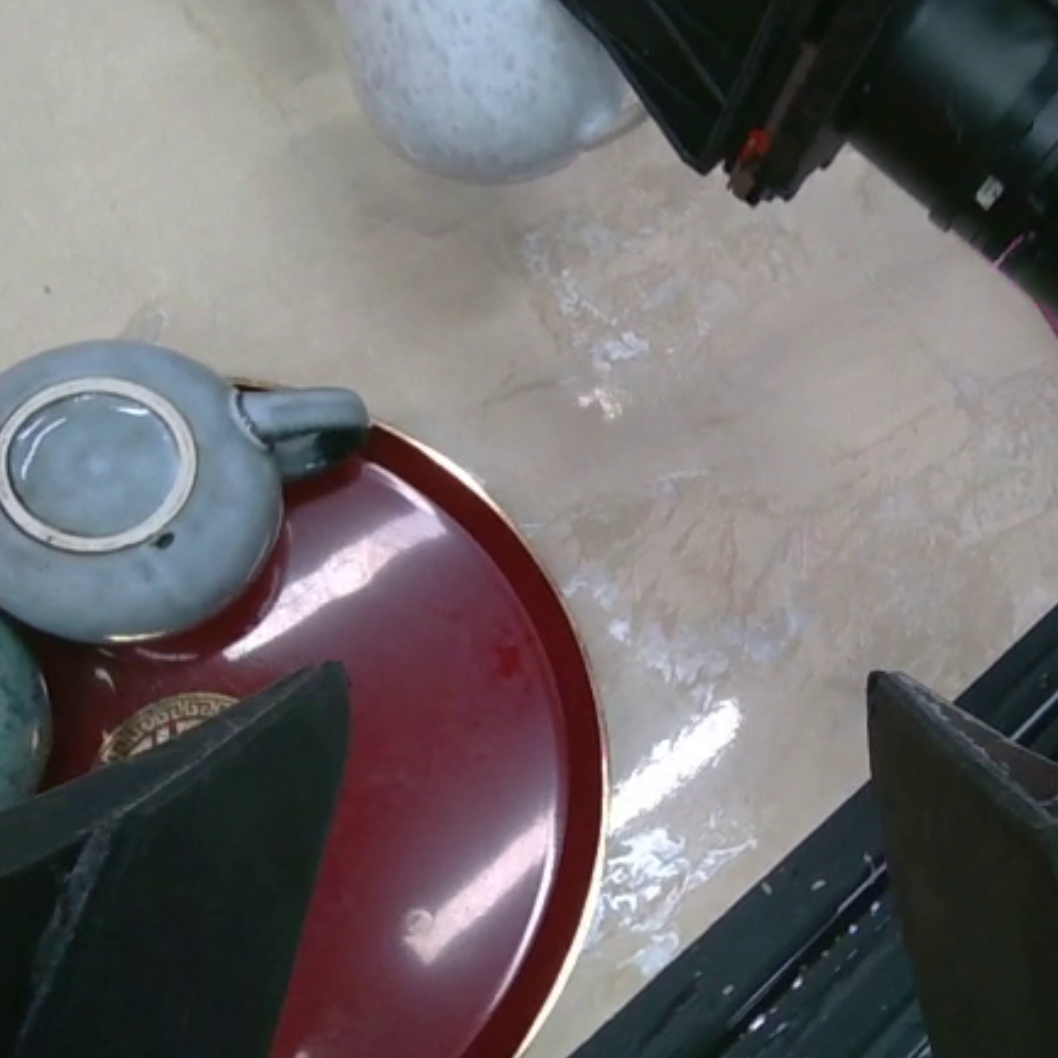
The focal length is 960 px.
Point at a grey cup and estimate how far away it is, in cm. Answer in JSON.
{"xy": [111, 476], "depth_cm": 27.8}
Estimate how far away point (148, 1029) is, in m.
0.088
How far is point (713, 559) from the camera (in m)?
0.432
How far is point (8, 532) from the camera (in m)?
0.267
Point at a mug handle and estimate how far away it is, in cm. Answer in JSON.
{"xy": [312, 427], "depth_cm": 31.9}
